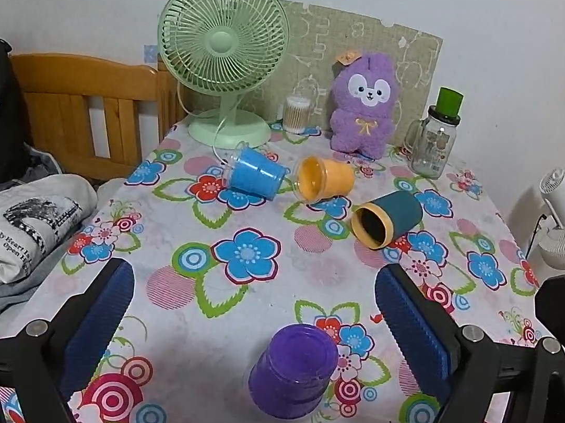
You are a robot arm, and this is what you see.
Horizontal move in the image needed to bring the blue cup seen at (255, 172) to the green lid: right.
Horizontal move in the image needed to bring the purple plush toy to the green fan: left.
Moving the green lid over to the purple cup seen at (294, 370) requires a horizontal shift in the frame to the left.
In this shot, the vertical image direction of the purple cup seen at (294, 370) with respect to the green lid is down.
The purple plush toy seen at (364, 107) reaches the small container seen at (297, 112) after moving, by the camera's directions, 0.13 m to the left, 0.00 m down and 0.08 m forward.
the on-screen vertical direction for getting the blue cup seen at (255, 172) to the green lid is up
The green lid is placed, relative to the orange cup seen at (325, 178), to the right in this shot.
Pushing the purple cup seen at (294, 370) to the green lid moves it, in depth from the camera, farther
